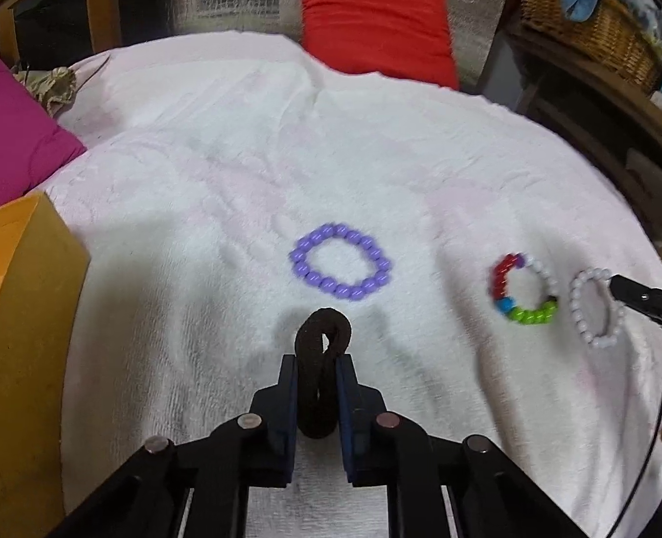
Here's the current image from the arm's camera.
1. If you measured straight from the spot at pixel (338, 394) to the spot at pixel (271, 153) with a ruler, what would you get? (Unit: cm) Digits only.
21.0
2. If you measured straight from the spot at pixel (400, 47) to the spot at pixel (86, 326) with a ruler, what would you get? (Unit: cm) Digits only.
76.5
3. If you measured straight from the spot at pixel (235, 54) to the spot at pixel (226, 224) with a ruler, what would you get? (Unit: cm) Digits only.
35.2
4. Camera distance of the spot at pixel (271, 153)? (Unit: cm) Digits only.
24.1
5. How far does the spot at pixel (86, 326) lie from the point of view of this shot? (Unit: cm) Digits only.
12.4
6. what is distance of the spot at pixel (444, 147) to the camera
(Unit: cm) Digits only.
29.2
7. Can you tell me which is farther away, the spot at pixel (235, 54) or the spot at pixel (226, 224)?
spot at pixel (235, 54)
